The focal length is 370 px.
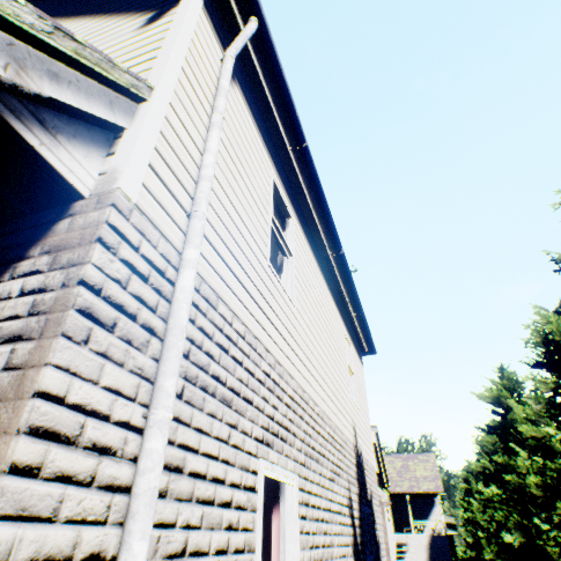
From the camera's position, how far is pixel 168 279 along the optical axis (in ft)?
7.14

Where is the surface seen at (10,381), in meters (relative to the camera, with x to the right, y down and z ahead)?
(-1.01, 0.37, 1.38)

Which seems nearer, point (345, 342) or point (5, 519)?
point (5, 519)

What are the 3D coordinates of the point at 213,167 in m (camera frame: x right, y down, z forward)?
(-0.51, -0.86, 2.75)

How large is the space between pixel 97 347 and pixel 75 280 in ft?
1.00

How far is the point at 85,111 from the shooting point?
6.13 ft

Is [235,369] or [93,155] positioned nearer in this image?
[93,155]

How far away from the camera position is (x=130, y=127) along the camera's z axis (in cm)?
219

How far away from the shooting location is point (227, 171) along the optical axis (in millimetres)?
3377

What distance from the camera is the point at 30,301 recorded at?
1.60m

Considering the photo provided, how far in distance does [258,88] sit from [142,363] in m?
4.09

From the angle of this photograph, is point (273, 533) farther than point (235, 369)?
Yes

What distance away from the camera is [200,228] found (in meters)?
2.39

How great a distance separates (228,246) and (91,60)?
1619mm

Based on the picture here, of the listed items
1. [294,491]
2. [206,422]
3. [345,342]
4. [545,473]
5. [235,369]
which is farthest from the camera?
[545,473]

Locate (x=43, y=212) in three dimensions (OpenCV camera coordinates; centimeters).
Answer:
(-132, -38, 201)

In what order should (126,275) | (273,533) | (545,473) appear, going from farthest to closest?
(545,473), (273,533), (126,275)

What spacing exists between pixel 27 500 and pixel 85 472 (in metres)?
0.24

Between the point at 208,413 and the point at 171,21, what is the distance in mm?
3245

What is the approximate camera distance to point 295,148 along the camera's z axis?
5.45m

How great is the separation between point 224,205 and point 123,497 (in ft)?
7.38

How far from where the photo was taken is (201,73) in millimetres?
3184

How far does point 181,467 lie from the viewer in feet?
6.60
